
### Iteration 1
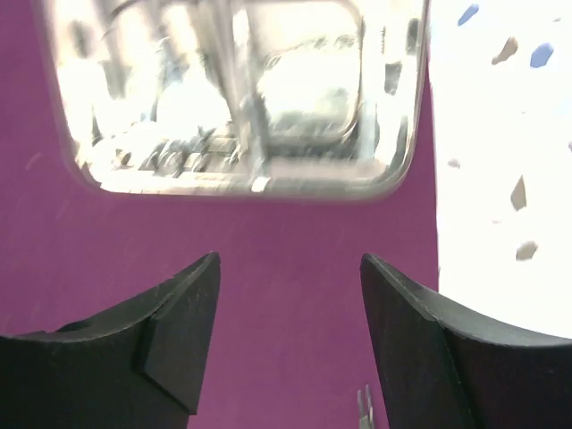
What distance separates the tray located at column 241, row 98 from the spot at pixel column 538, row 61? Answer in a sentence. As the crow flies, the tray located at column 241, row 98 to the spot at pixel column 538, row 61 is 19.5 centimetres.
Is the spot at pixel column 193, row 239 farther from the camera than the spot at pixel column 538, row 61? Yes
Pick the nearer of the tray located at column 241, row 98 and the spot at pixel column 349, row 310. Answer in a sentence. Measured from the camera, the closer of the tray located at column 241, row 98 and the spot at pixel column 349, row 310 is the tray located at column 241, row 98.

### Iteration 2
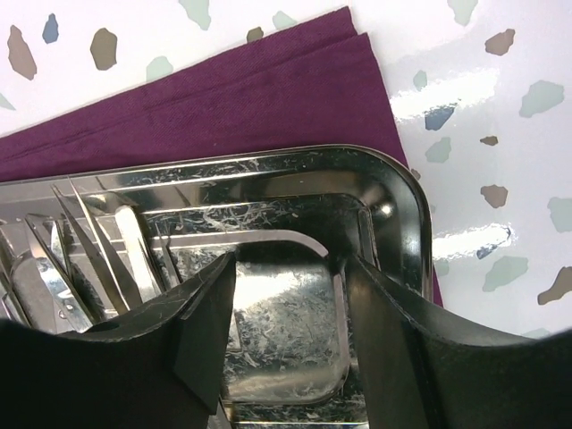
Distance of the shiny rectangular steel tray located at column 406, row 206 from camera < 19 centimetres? Yes

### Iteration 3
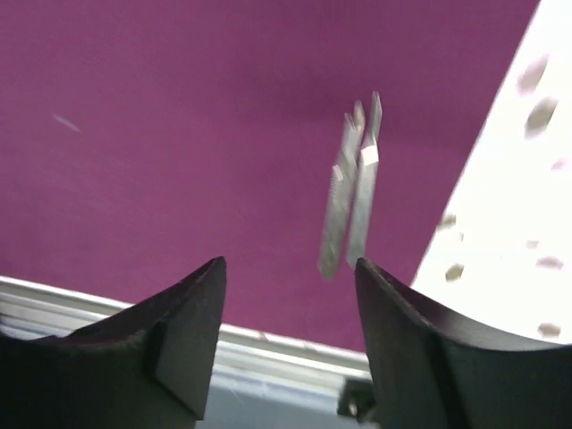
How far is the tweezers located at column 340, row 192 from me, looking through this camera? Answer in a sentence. From where the picture was taken, the tweezers located at column 340, row 192 are about 22.9 centimetres away.
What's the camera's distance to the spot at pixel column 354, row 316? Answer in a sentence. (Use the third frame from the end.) From where the picture was taken, the spot at pixel column 354, row 316 is about 29.0 centimetres away.
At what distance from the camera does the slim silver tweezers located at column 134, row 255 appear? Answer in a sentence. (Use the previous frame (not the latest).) From the lens, the slim silver tweezers located at column 134, row 255 are about 16.2 centimetres away.
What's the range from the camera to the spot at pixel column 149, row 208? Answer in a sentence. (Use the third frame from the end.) The z-distance from the camera to the spot at pixel column 149, row 208 is 27.7 centimetres.
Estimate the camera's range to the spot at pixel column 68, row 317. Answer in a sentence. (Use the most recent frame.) Seen from the camera, the spot at pixel column 68, row 317 lies at a depth of 38.5 centimetres.
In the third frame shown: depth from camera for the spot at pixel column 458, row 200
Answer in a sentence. The spot at pixel column 458, row 200 has a depth from the camera of 22.1 centimetres.
